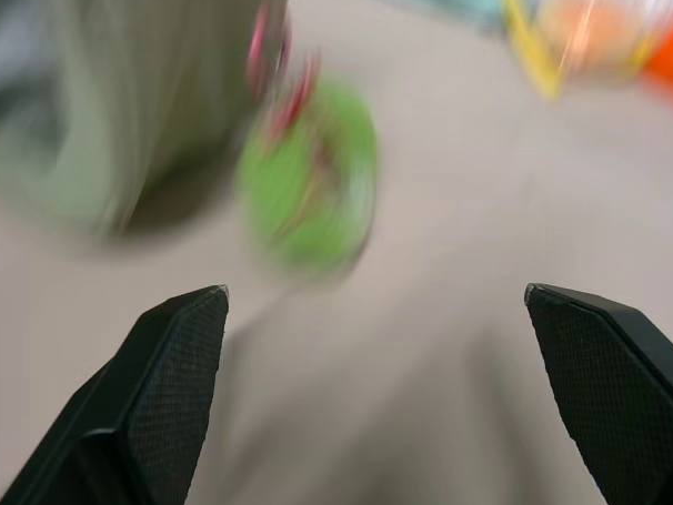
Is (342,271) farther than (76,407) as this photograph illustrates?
Yes

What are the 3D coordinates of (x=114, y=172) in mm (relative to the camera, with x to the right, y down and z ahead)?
(-69, -25, 136)

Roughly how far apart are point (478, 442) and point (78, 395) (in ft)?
0.30

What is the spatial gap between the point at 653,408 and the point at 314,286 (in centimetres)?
9.7

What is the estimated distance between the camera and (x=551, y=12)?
1.093 feet

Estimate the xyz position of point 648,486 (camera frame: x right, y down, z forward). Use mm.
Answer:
(46, 35, 64)

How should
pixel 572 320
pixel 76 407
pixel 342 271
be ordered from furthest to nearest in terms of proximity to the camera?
pixel 342 271
pixel 572 320
pixel 76 407

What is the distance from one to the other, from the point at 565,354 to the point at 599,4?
0.34 metres

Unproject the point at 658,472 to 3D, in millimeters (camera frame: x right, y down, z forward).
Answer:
(47, 32, 63)

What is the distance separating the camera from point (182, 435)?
0.07 m

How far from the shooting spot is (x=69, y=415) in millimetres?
60

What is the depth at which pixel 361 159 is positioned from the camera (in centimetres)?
18.3

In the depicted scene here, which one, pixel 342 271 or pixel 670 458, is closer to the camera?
pixel 670 458

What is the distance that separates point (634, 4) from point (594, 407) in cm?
37.4

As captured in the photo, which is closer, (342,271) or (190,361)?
(190,361)

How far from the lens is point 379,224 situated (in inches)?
6.44

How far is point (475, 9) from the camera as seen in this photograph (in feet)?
1.19

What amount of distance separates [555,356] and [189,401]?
7.2cm

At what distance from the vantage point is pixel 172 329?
0.07 m

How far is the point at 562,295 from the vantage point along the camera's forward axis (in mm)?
89

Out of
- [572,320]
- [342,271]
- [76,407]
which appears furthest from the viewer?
[342,271]

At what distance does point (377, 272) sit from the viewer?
0.490ft

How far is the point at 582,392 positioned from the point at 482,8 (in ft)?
1.23
